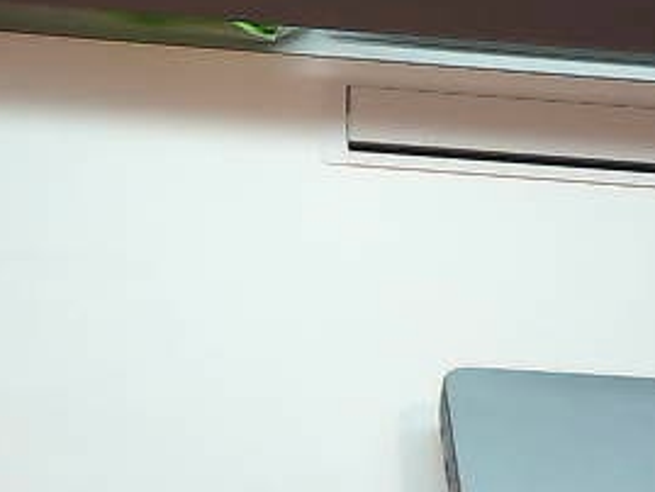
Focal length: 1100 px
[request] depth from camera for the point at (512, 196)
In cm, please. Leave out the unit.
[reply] 54.4
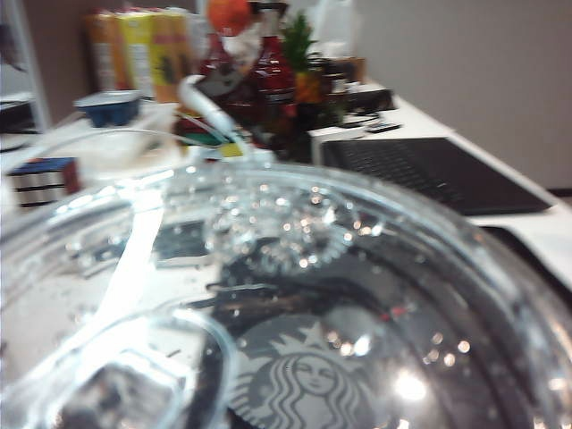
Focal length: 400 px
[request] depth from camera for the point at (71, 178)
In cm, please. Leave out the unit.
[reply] 47.8
